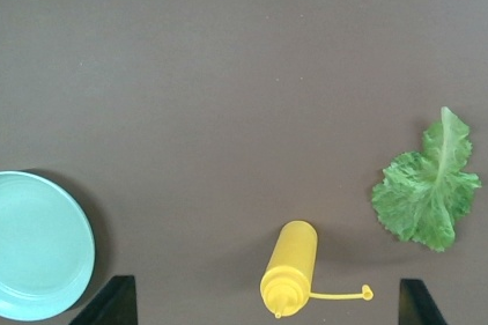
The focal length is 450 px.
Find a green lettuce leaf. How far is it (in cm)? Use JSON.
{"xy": [428, 186], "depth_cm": 52.1}
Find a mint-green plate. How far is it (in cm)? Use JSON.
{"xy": [20, 245], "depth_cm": 58.1}
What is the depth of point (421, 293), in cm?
13.5
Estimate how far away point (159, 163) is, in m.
0.559
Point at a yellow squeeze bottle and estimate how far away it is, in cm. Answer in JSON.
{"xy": [289, 266], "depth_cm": 42.6}
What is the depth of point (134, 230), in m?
0.573
